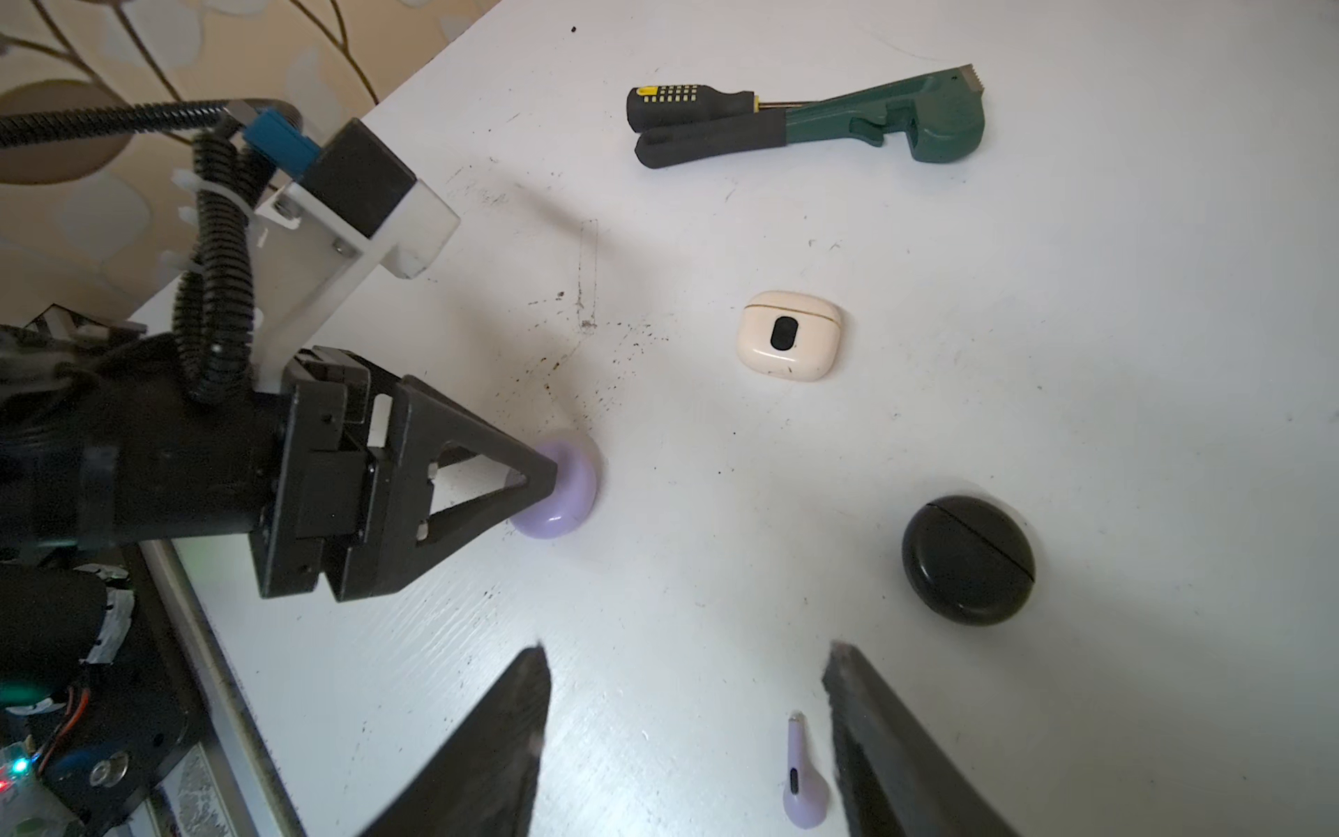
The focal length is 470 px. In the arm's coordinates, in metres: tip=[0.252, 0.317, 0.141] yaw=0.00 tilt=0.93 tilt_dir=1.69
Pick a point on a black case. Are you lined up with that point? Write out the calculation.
Black case: pixel (968, 559)
Where the gripper would land if lowered straight down: (728, 660)
Error right in the picture: about 0.102 m
Error up in the picture: about 0.035 m
Picture right, in the arm's axes = (cos(yaw), sin(yaw)) = (cos(0.00), sin(0.00)) = (1.000, 0.000)
Picture up, in the arm's axes = (-sin(yaw), cos(yaw)) = (0.000, 1.000)
Move = error right * picture right + error up * picture up = 0.102 * (1.000, 0.000) + 0.035 * (0.000, 1.000) = (0.102, 0.035) m
Target = tip + move = (0.252, 0.317) + (0.102, 0.035) = (0.354, 0.352) m
Distance to move = sqrt(0.102^2 + 0.035^2) = 0.108 m
Lined up (within 0.02 m)? 0.108 >= 0.02, so no
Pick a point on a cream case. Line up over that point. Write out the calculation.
Cream case: pixel (790, 335)
Where the gripper would land if lowered straight down: (728, 660)
Error right in the picture: about 0.041 m
Error up in the picture: about 0.140 m
Picture right, in the arm's axes = (cos(yaw), sin(yaw)) = (cos(0.00), sin(0.00)) = (1.000, 0.000)
Picture up, in the arm's axes = (-sin(yaw), cos(yaw)) = (0.000, 1.000)
Move = error right * picture right + error up * picture up = 0.041 * (1.000, 0.000) + 0.140 * (0.000, 1.000) = (0.041, 0.140) m
Target = tip + move = (0.252, 0.317) + (0.041, 0.140) = (0.293, 0.457) m
Distance to move = sqrt(0.041^2 + 0.140^2) = 0.146 m
Lined up to begin with (within 0.02 m)? 0.146 >= 0.02, so no
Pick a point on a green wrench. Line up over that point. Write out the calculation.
Green wrench: pixel (891, 119)
Where the gripper would land if lowered straight down: (728, 660)
Error right in the picture: about 0.119 m
Error up in the picture: about 0.290 m
Picture right, in the arm's axes = (cos(yaw), sin(yaw)) = (cos(0.00), sin(0.00)) = (1.000, 0.000)
Picture up, in the arm's axes = (-sin(yaw), cos(yaw)) = (0.000, 1.000)
Move = error right * picture right + error up * picture up = 0.119 * (1.000, 0.000) + 0.290 * (0.000, 1.000) = (0.119, 0.290) m
Target = tip + move = (0.252, 0.317) + (0.119, 0.290) = (0.371, 0.607) m
Distance to move = sqrt(0.119^2 + 0.290^2) = 0.313 m
Lined up to begin with (within 0.02 m)? 0.313 >= 0.02, so no
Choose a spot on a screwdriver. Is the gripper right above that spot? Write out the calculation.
Screwdriver: pixel (681, 98)
Where the gripper would land if lowered straight down: (728, 660)
Error right in the picture: about -0.016 m
Error up in the picture: about 0.325 m
Picture right, in the arm's axes = (cos(yaw), sin(yaw)) = (cos(0.00), sin(0.00)) = (1.000, 0.000)
Picture up, in the arm's axes = (-sin(yaw), cos(yaw)) = (0.000, 1.000)
Move = error right * picture right + error up * picture up = -0.016 * (1.000, 0.000) + 0.325 * (0.000, 1.000) = (-0.016, 0.325) m
Target = tip + move = (0.252, 0.317) + (-0.016, 0.325) = (0.236, 0.642) m
Distance to move = sqrt((-0.016)^2 + 0.325^2) = 0.325 m
Lined up (within 0.02 m)? 0.325 >= 0.02, so no
